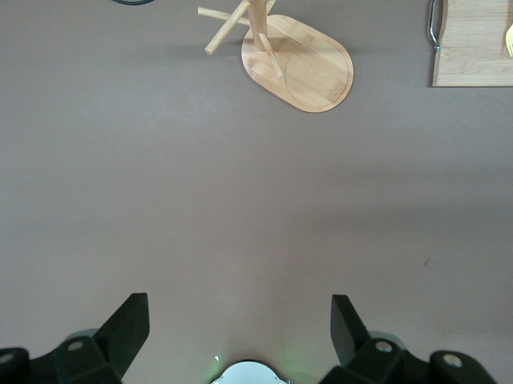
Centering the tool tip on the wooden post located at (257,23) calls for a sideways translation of 0.3 inches to the right.
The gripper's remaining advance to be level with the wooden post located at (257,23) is 11.5 inches.
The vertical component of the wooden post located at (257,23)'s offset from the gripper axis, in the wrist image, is 10.9 inches up.
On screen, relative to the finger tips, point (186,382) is lower.
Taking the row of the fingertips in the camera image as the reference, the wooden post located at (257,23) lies above it.
